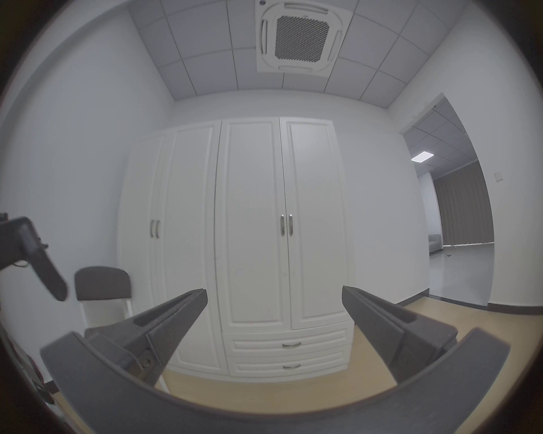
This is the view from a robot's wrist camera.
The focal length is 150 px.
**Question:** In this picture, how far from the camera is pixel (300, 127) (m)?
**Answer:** Maybe 0.882 m.

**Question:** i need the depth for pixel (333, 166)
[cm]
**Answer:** Around 84.9 cm.

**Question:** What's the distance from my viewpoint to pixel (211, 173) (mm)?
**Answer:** Looks like 814 mm.

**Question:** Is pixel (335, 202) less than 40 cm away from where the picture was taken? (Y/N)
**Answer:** N

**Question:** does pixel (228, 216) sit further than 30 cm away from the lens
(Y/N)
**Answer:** Y

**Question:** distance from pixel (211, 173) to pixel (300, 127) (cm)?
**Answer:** About 65.4 cm, straight-line.

